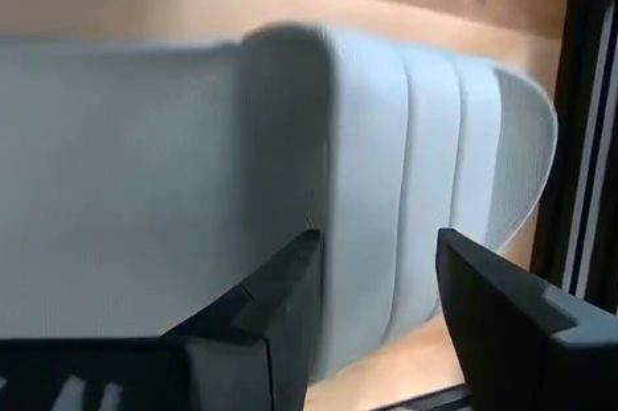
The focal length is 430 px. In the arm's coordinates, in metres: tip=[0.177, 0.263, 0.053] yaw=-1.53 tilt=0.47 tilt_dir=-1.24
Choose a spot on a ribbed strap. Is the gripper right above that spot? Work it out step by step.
Ribbed strap: at (377, 200)
Spot straight below the gripper: (380, 241)
Offset right in the image: about -0.001 m
Offset up in the image: about 0.011 m
Image right, in the arm's axes = (cos(yaw), sin(yaw)) = (cos(-1.53), sin(-1.53)) = (0.041, -0.999)
Image up, in the arm's axes = (-sin(yaw), cos(yaw)) = (0.999, 0.041)
Move = offset right * image right + offset up * image up = -0.001 * (0.041, -0.999) + 0.011 * (0.999, 0.041) = (0.011, 0.001) m
Target = tip + move = (0.177, 0.263) + (0.011, 0.001) = (0.188, 0.264) m
Distance to move = sqrt(0.011^2 + 0.001^2) = 0.011 m
Lined up (within 0.02 m)? 0.011 < 0.02, so yes
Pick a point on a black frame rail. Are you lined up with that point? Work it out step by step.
Black frame rail: at (600, 134)
Spot straight below the gripper: (380, 241)
Offset right in the image: about 0.163 m
Offset up in the image: about 0.012 m
Image right, in the arm's axes = (cos(yaw), sin(yaw)) = (cos(-1.53), sin(-1.53)) = (0.041, -0.999)
Image up, in the arm's axes = (-sin(yaw), cos(yaw)) = (0.999, 0.041)
Move = offset right * image right + offset up * image up = 0.163 * (0.041, -0.999) + 0.012 * (0.999, 0.041) = (0.019, -0.162) m
Target = tip + move = (0.177, 0.263) + (0.019, -0.162) = (0.196, 0.101) m
Distance to move = sqrt(0.019^2 + (-0.162)^2) = 0.163 m
Lined up (within 0.02 m)? 0.163 >= 0.02, so no
